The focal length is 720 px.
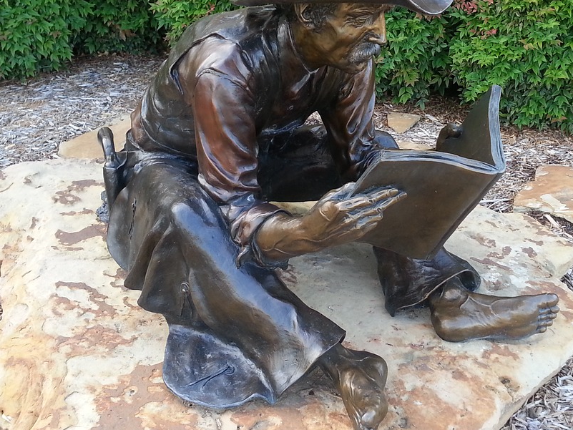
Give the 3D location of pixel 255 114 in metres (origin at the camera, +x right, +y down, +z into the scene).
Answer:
(-0.10, -0.34, 2.42)

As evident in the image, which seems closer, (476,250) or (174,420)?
(174,420)

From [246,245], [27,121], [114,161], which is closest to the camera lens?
[246,245]

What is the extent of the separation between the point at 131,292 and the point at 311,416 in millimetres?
980

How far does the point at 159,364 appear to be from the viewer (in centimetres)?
255

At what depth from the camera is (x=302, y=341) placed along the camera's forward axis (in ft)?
7.40

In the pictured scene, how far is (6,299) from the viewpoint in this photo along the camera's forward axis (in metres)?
3.08

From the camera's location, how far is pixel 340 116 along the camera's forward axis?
2.72 meters

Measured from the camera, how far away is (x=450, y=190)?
2195 mm

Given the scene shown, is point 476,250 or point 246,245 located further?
point 476,250

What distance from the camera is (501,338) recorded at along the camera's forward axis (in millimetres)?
2649

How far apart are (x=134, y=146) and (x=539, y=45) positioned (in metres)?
2.64

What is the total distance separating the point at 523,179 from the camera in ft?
14.0

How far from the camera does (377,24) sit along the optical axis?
2.13m

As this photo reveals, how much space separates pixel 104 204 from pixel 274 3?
1411 millimetres

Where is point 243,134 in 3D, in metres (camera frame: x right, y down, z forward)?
(-0.14, -0.26, 2.31)

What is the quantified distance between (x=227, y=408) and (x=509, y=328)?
3.42 ft

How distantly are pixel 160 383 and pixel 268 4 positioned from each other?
1.30 meters

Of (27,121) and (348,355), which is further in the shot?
(27,121)

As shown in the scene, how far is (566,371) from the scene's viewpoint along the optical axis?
2808 millimetres

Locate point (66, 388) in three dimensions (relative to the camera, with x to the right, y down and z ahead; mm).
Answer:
(-700, 551, 2435)

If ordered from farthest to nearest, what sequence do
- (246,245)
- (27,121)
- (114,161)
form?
(27,121) > (114,161) > (246,245)

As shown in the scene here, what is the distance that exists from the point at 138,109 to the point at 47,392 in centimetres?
111
